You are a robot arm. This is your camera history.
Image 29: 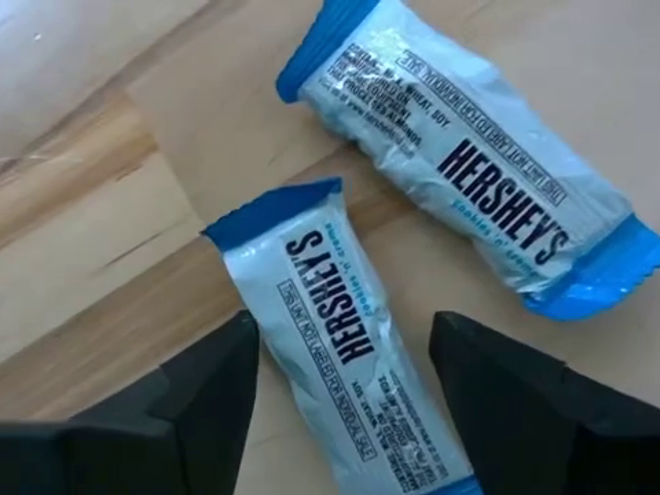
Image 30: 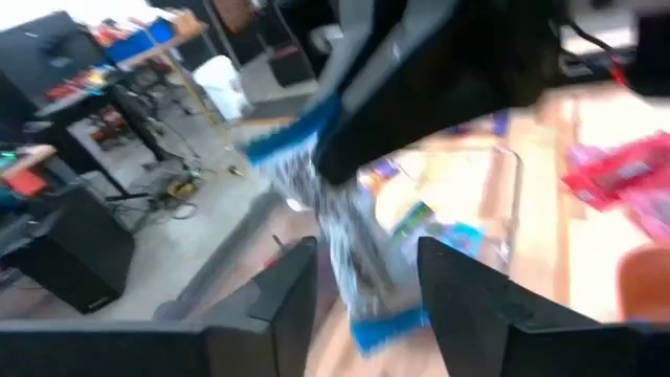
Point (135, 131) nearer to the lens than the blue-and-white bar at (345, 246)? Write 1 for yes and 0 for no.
0
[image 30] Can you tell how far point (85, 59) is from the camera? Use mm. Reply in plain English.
About 2796 mm from the camera.
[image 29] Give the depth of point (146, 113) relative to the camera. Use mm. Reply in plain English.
Point (146, 113) sits about 108 mm away.
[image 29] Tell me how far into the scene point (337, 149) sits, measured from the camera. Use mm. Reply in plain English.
Around 104 mm.
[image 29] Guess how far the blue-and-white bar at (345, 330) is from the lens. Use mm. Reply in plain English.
Maybe 96 mm.
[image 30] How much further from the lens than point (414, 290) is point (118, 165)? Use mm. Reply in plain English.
Around 3917 mm deeper.
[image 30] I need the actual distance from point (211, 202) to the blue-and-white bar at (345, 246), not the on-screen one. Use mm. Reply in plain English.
About 2687 mm apart.
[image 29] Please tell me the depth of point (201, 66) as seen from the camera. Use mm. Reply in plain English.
Somewhere near 106 mm.
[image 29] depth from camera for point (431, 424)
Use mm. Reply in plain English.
I'd say 99 mm.
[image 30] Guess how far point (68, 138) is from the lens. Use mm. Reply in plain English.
About 2848 mm from the camera.
